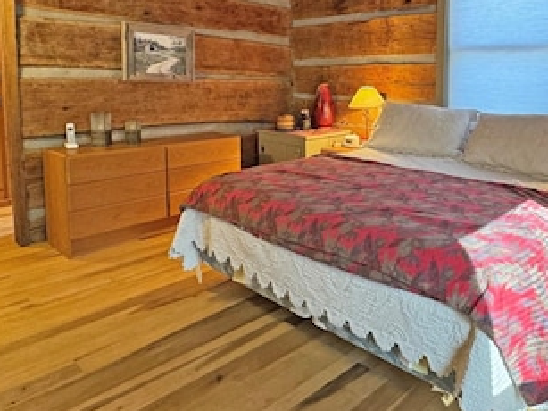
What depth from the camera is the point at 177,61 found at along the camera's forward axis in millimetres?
4221

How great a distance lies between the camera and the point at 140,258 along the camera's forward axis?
11.9 ft

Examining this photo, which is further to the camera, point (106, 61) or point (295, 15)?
point (295, 15)

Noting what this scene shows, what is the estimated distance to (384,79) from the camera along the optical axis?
13.1ft

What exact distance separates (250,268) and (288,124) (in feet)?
7.56

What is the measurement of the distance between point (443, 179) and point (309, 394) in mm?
1248

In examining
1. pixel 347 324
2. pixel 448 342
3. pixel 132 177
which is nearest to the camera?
pixel 448 342

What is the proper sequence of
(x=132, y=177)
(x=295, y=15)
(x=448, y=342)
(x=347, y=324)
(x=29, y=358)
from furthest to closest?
(x=295, y=15) > (x=132, y=177) > (x=29, y=358) > (x=347, y=324) > (x=448, y=342)

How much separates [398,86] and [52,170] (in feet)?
8.93

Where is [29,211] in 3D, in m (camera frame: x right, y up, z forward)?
(-1.71, 0.02, 3.95)

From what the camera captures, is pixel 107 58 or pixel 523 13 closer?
pixel 523 13

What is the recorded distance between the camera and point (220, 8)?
4336 millimetres

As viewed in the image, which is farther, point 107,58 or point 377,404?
point 107,58

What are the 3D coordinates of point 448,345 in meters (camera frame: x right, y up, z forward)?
(0.64, -0.50, 1.70)

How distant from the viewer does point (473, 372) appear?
5.21ft

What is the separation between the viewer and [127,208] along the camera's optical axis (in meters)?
3.82

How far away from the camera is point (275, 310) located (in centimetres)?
278

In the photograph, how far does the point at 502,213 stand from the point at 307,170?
126cm

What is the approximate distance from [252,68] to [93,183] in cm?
188

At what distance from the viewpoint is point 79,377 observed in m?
2.36

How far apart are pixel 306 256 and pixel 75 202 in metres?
2.03

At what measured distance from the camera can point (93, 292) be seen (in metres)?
3.15

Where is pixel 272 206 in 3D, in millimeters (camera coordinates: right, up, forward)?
(16, 11, 2353)
